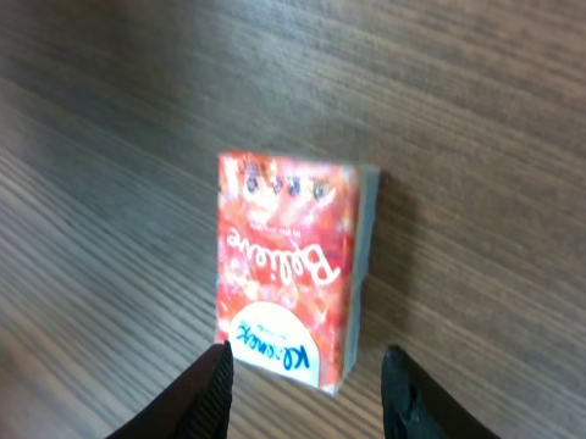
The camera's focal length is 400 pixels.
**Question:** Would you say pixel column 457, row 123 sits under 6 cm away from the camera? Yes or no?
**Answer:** No.

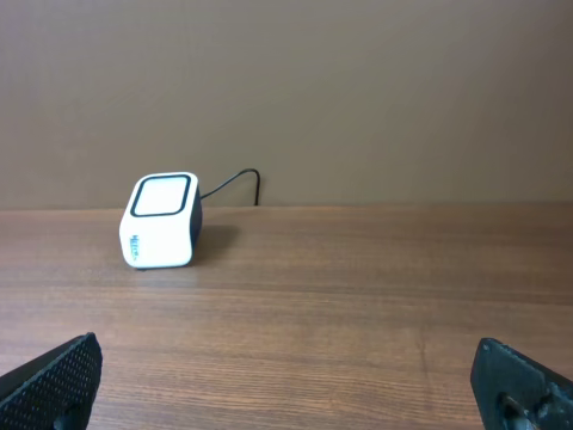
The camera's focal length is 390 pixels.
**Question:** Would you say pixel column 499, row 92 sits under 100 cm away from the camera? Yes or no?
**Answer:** Yes.

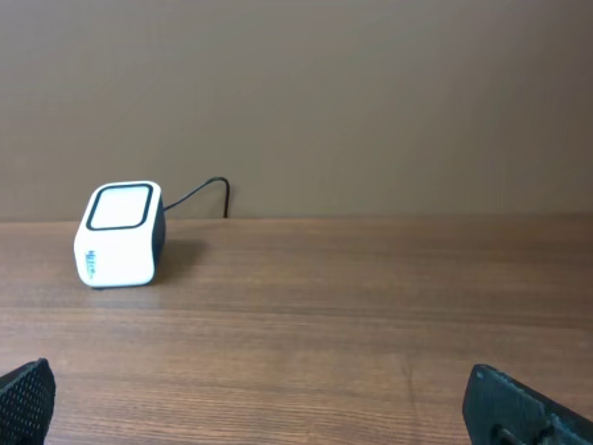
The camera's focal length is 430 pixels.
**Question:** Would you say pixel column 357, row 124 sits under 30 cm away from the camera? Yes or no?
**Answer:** No.

